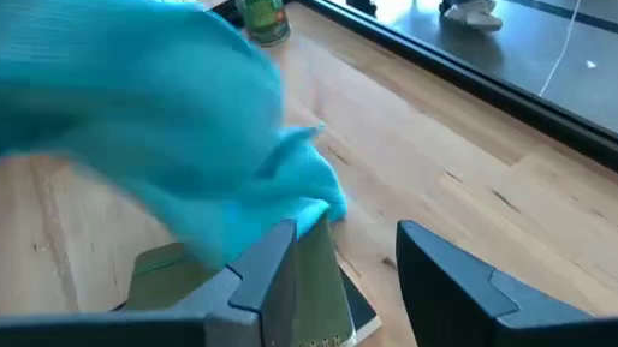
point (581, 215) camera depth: 31 centimetres
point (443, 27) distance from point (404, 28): 19 centimetres
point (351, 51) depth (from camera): 53 centimetres
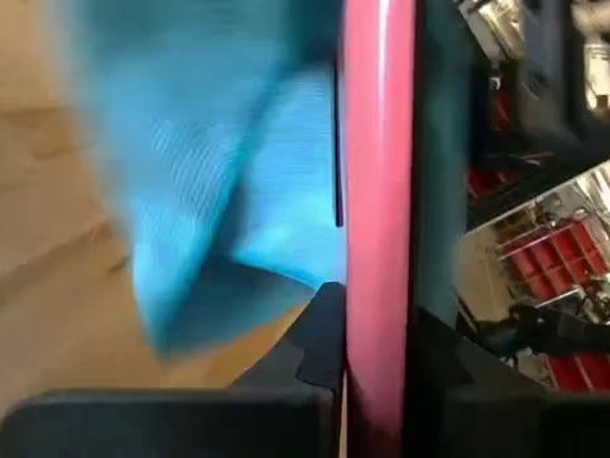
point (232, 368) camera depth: 26 centimetres
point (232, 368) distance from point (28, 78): 21 centimetres
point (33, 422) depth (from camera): 4 centimetres
